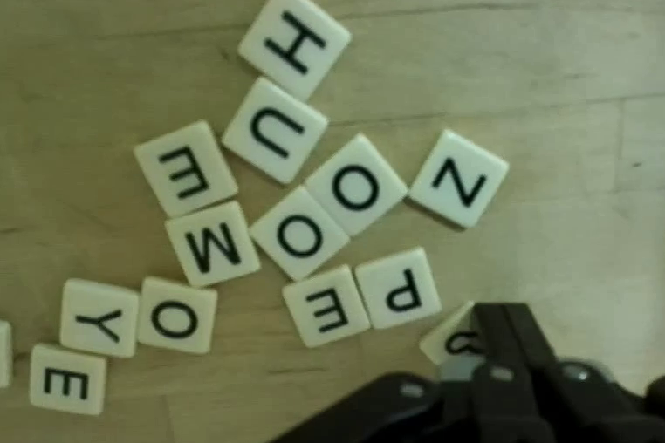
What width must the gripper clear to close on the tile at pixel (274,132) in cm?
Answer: roughly 1.9 centimetres
